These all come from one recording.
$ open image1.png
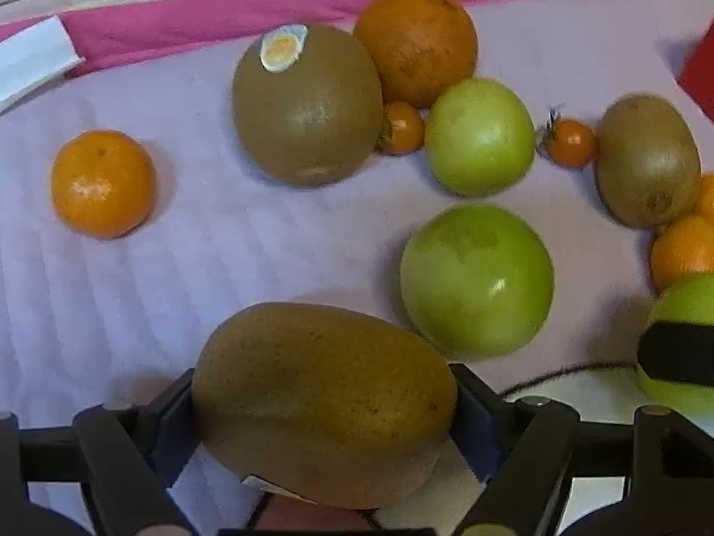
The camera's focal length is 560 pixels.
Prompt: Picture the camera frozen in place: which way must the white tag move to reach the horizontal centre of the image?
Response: Right.

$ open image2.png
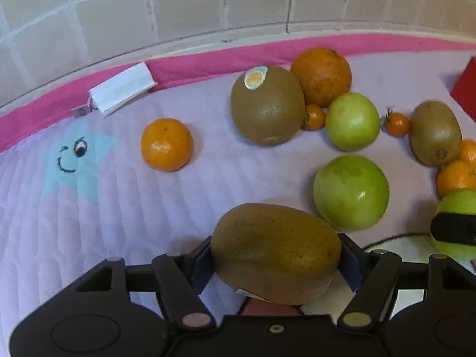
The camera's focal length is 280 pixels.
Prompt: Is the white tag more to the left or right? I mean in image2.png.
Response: Left.

